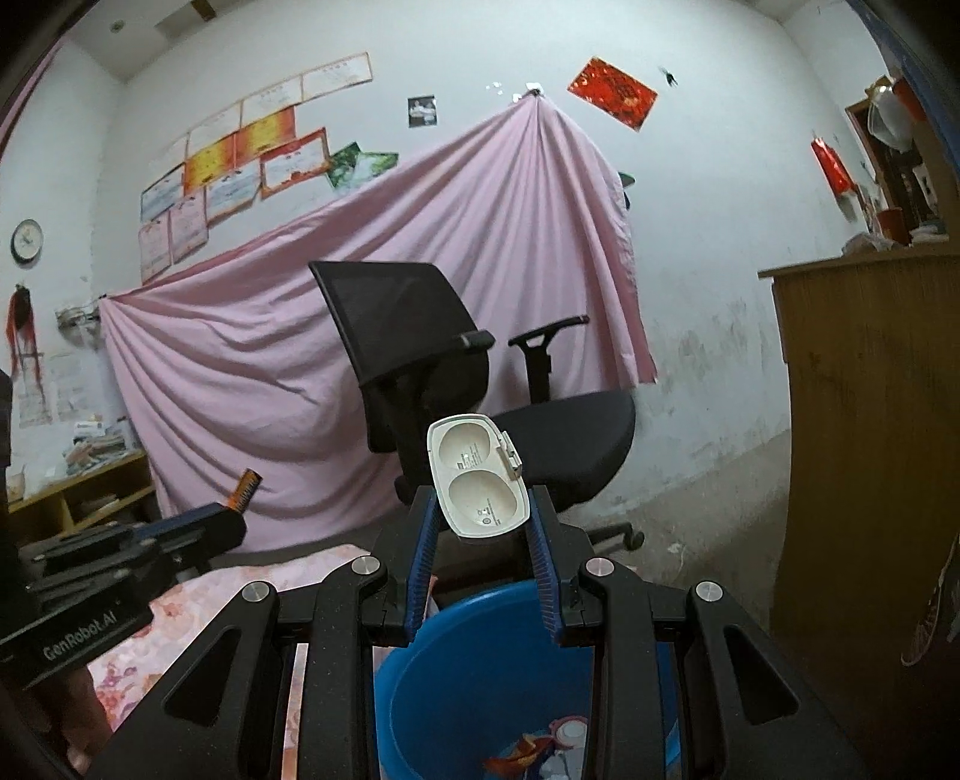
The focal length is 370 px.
The width of the white plastic case lid at 479,480 is 3.0 centimetres.
Measured in 3D, the distance from the white plastic case lid at 479,480 to the blue bucket at 456,678 is 31.5 centimetres.
Depth comparison of the blue bucket at 456,678 and the white plastic case lid at 479,480: the farther is the blue bucket.
